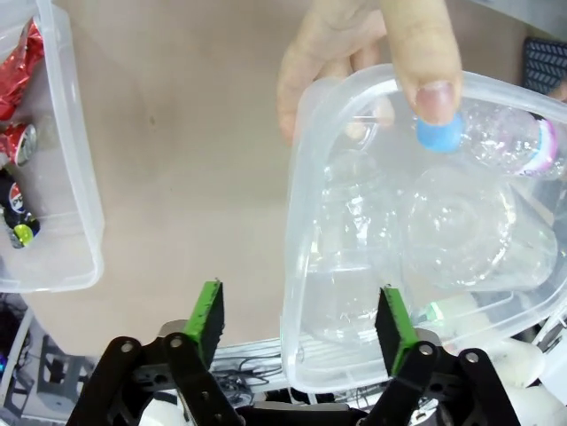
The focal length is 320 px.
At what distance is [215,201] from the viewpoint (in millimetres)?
417

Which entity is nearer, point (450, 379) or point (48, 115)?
point (450, 379)

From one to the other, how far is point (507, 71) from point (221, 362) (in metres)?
0.932

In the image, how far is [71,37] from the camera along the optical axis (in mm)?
265

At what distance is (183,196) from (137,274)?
6.16 inches

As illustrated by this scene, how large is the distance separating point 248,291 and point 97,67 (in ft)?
1.291

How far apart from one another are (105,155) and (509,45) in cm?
60.7

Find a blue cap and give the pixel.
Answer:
(440, 134)

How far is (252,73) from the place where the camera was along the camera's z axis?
33.9 cm

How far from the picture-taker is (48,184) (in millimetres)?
348

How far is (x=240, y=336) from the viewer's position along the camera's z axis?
573mm

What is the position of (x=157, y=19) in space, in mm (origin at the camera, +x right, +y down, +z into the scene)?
(-137, -214, 283)

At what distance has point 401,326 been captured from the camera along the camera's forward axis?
11.0 centimetres

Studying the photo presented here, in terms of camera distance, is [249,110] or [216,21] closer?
[216,21]

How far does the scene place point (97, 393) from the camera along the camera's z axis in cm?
7.3

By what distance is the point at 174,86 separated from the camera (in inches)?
12.94

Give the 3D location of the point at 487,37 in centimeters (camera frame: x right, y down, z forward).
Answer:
(30.2, -26.6, 35.3)

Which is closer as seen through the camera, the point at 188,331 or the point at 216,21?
the point at 188,331
